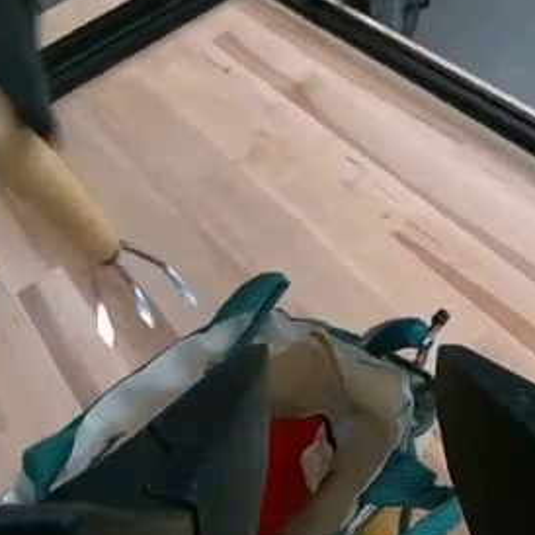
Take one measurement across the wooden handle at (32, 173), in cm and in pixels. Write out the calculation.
Physical span ~ 1.5 cm
Opposite edges: (13, 191), (54, 153)
Span in pixels = sqrt((54 - 13)**2 + (191 - 153)**2) = 56 px
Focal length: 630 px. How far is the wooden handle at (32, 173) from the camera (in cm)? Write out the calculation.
Distance = focal length * physical span / span in pixels = 630 * 1.5 / 56 = 16.9 cm
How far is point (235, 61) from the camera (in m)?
0.683
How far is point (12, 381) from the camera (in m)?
0.489
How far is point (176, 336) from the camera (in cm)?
48.8
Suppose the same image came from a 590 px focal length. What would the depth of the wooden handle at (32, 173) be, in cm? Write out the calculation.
Distance = focal length * physical span / span in pixels = 590 * 1.5 / 56 = 15.8 cm
